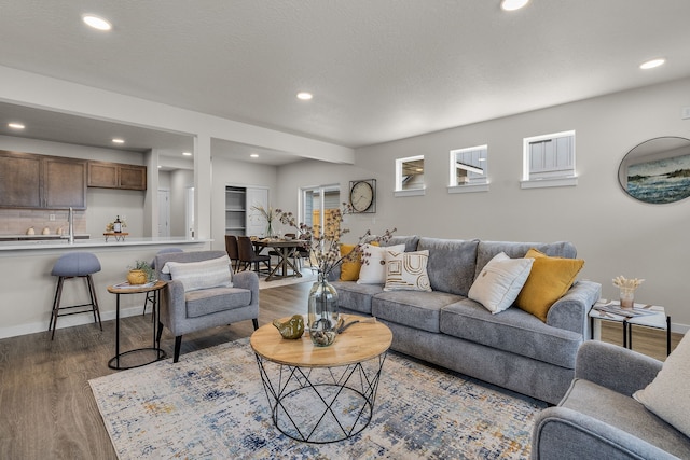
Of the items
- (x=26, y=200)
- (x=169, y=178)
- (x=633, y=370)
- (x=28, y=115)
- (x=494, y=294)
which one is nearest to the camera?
(x=633, y=370)

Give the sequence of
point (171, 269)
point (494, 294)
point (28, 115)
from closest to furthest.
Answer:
point (494, 294) → point (171, 269) → point (28, 115)

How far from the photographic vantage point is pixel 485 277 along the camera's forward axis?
8.29 feet

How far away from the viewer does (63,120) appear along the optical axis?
14.3 ft

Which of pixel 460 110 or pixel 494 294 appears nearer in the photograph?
pixel 494 294

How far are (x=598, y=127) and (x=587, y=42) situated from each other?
160cm

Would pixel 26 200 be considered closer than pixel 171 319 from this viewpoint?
No

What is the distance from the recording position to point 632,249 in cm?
367

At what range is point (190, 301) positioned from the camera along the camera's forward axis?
2.73m

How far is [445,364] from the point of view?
96.7 inches

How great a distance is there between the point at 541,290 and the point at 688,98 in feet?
9.82

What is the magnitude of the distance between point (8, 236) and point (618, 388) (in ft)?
24.7

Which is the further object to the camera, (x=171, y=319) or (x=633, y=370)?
(x=171, y=319)

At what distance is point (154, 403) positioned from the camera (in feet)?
6.79

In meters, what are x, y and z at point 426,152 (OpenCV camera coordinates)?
(1.35, -1.29, 5.53)

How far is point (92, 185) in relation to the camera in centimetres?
581

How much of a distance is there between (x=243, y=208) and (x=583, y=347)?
26.1ft

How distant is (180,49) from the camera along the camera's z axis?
279cm

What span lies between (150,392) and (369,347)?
5.09 ft

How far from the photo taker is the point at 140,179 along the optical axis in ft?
20.6

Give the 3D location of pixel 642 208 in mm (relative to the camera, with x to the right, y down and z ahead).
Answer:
(3215, -233, 3605)

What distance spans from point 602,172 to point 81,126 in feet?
22.3

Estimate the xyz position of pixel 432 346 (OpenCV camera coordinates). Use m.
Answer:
(0.66, 0.88, 2.52)
